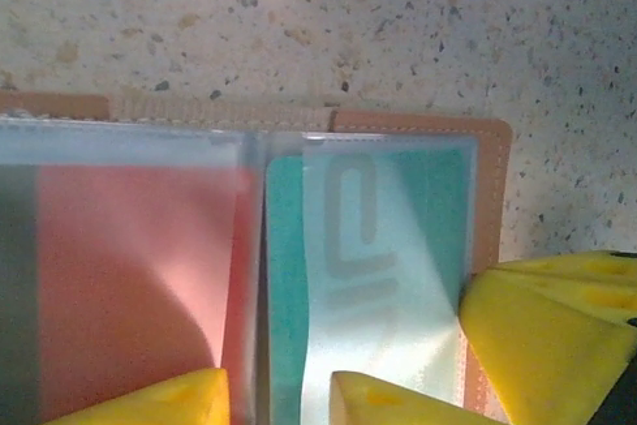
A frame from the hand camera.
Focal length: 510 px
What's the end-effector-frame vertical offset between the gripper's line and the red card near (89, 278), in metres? The red card near (89, 278) is 0.026 metres up.
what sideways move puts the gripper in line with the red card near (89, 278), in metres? Roughly 0.031 metres left.
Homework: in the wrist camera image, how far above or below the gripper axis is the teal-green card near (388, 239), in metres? Jog 0.015 metres up.
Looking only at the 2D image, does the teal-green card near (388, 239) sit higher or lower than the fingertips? The teal-green card near (388, 239) is higher in the 2D image.
